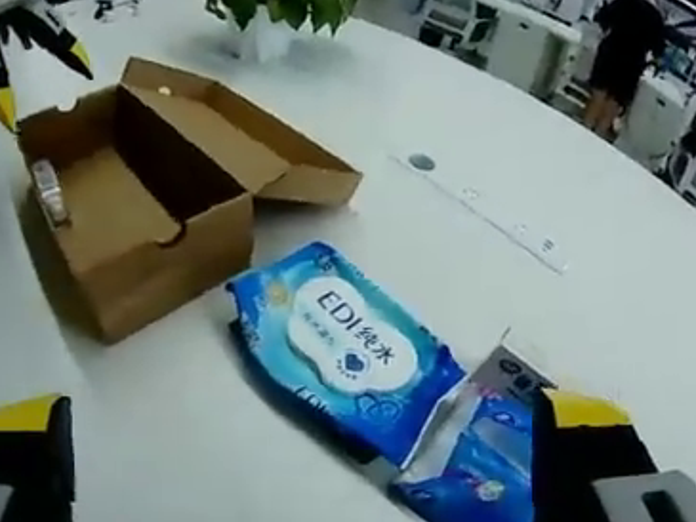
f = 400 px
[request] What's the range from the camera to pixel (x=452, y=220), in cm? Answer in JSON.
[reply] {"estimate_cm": 48.2}
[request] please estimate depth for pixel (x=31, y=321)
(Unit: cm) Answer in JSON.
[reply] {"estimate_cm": 27.7}
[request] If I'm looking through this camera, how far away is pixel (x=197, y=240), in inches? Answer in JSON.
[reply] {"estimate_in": 11.6}
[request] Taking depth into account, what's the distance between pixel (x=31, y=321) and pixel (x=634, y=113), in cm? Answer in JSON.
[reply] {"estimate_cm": 312.5}
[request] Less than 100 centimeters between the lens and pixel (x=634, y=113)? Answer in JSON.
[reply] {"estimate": false}
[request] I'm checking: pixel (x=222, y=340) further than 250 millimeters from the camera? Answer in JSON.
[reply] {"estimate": true}
